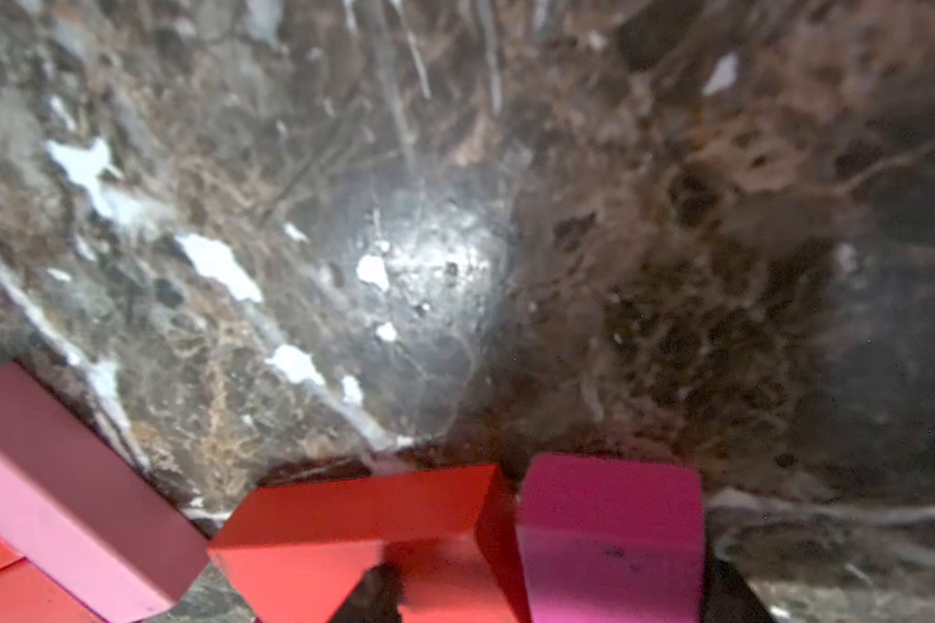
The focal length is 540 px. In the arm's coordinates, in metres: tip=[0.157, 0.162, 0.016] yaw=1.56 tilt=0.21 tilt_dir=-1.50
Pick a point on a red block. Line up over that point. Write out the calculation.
Red block: at (365, 517)
Spot straight below the gripper: (546, 586)
Gap right in the image ≈ -0.033 m
Gap up in the image ≈ 0.009 m
Image right, in the arm's axes = (cos(yaw), sin(yaw)) = (cos(1.56), sin(1.56)) = (0.011, 1.000)
Image up, in the arm's axes = (-sin(yaw), cos(yaw)) = (-1.000, 0.011)
Move = gap right × image right + gap up × image up = -0.033 × (0.011, 1.000) + 0.009 × (-1.000, 0.011) = (-0.009, -0.033) m
Goal = tip + move = (0.157, 0.162) + (-0.009, -0.033) = (0.148, 0.129) m
Length of the move = √((-0.009)² + (-0.033)²) = 0.034 m
Lined up to begin with (within 0.02 m)? 0.034 ≥ 0.02, so no
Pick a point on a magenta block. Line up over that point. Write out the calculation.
Magenta block: at (614, 585)
Spot straight below the gripper: (546, 586)
Gap right in the image ≈ 0.012 m
Gap up in the image ≈ 0.011 m
Image right, in the arm's axes = (cos(yaw), sin(yaw)) = (cos(1.56), sin(1.56)) = (0.011, 1.000)
Image up, in the arm's axes = (-sin(yaw), cos(yaw)) = (-1.000, 0.011)
Move = gap right × image right + gap up × image up = 0.012 × (0.011, 1.000) + 0.011 × (-1.000, 0.011) = (-0.011, 0.012) m
Goal = tip + move = (0.157, 0.162) + (-0.011, 0.012) = (0.146, 0.174) m
Length of the move = √((-0.011)² + 0.012²) = 0.016 m
Lined up to begin with (within 0.02 m)? 0.016 < 0.02, so yes
